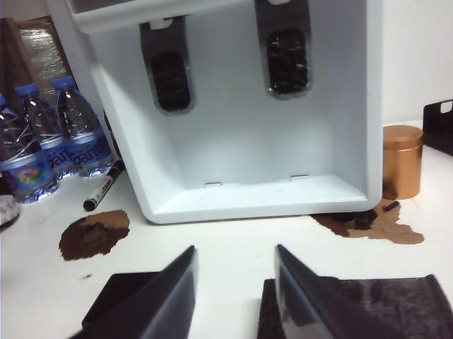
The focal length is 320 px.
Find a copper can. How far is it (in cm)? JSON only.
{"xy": [403, 140], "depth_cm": 29.8}
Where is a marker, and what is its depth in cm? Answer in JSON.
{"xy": [90, 204], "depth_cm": 44.7}
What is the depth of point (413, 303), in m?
0.18
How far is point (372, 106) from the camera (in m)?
0.26
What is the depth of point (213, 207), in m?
0.35
